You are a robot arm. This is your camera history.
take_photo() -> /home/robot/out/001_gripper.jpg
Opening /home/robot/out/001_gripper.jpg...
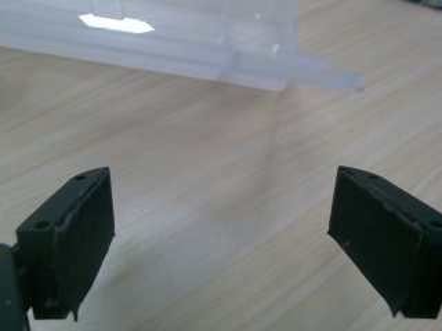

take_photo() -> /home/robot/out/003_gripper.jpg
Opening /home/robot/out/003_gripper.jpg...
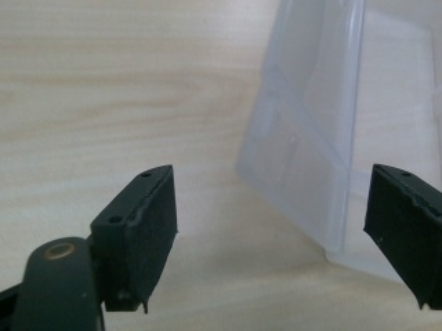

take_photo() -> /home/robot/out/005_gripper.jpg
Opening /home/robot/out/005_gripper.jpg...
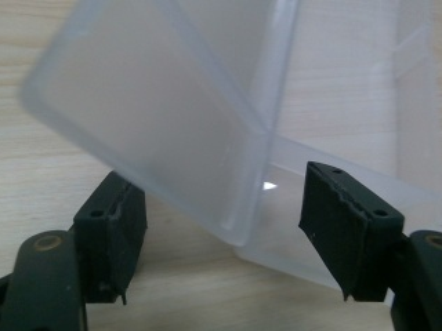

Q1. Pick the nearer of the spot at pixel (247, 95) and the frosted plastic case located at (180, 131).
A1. frosted plastic case located at (180, 131)

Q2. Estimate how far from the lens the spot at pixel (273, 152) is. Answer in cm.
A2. 11.4

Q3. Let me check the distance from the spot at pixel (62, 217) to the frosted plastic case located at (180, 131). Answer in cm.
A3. 5.2

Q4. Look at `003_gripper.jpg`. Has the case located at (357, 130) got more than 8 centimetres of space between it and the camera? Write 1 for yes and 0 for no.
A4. 1

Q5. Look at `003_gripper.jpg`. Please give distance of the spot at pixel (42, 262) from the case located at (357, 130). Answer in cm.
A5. 17.5

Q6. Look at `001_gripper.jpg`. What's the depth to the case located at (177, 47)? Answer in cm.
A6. 14.1

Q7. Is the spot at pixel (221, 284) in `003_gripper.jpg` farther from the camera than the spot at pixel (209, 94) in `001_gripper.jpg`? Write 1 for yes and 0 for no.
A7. 0

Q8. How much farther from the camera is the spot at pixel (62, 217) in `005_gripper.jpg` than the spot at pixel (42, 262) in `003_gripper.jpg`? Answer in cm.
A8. 3.9

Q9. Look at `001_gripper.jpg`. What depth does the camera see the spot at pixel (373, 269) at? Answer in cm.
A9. 8.3

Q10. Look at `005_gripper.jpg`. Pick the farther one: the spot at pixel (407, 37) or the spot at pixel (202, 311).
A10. spot at pixel (407, 37)

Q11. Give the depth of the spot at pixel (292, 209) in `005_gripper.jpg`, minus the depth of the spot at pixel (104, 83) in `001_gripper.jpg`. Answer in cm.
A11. -4.6

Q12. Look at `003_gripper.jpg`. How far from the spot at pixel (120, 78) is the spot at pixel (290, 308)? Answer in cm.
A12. 15.3

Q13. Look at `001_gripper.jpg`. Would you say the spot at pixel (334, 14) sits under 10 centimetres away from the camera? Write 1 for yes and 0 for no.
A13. 0

